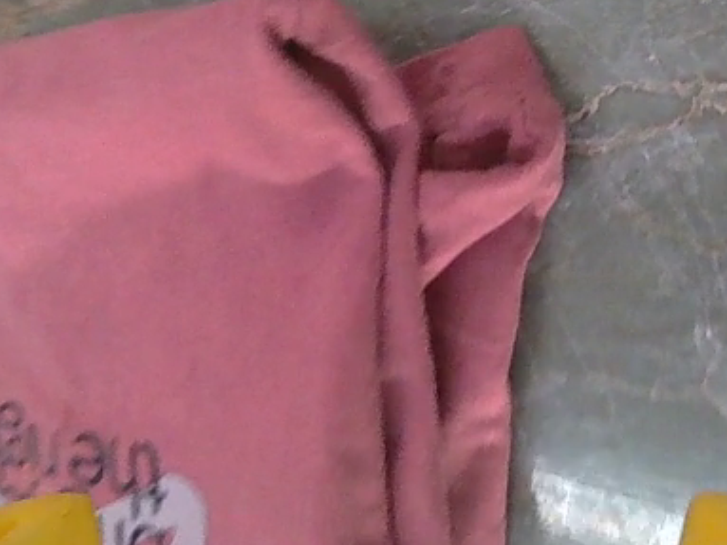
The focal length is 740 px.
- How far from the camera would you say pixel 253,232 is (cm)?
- About 15.5 cm.
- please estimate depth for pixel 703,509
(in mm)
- About 87 mm.
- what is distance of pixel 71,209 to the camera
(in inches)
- About 6.9 in.
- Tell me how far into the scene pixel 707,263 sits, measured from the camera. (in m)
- About 0.134 m.
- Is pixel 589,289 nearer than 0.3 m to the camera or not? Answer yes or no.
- Yes.
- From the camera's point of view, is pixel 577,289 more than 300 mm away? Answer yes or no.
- No.
